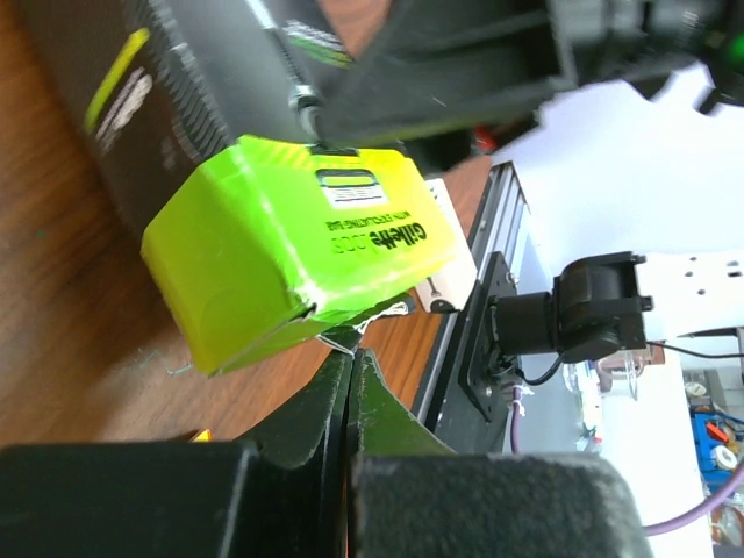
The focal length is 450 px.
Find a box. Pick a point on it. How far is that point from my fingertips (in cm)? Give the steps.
Where the fingertips would meet: at (354, 357), depth ≈ 14.8 cm
Box: at (272, 233), depth ≈ 11.2 cm
Ahead = object depth - fingertip depth = 11.2 - 14.8 = -3.6 cm
Right of the fingertips ≈ -1.8 cm
Down from the fingertips ≈ -3.7 cm
Distance = √(ahead² + right² + down²) = √((-3.6)² + (-1.8)² + (-3.7)²) = 5.5 cm
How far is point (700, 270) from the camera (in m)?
0.367
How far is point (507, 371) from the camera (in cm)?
45.9
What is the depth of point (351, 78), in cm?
14.4
